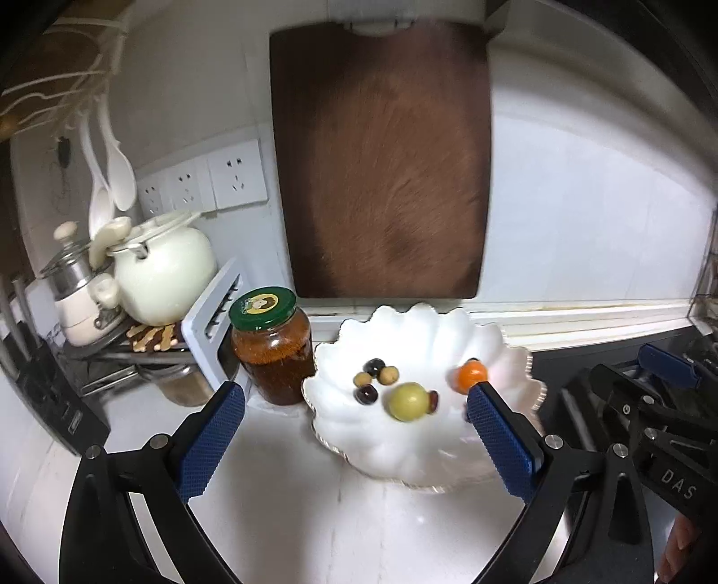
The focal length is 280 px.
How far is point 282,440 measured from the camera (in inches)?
12.30

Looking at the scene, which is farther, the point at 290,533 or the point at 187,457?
the point at 290,533

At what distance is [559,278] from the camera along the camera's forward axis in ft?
1.255

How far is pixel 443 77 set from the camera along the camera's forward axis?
0.743 ft

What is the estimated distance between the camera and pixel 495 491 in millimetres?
225

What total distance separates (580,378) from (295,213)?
44.3cm

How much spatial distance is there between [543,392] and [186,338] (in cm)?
39.4

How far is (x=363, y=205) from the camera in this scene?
32.5cm

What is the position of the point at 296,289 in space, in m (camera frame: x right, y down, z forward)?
(-0.087, -0.023, 0.400)

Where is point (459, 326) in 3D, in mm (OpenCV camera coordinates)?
(158, 33, 398)

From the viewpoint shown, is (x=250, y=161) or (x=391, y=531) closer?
(x=391, y=531)

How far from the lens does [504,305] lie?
0.423 meters

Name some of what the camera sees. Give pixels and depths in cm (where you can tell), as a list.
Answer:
- white scalloped glass dish (453, 333)
- white counter (287, 517): 22.5 cm

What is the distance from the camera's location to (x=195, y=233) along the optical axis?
31.2 centimetres

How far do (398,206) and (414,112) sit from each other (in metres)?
0.122

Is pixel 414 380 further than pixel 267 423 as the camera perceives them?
Yes

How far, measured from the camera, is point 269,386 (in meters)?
0.324

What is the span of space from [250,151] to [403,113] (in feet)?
0.669
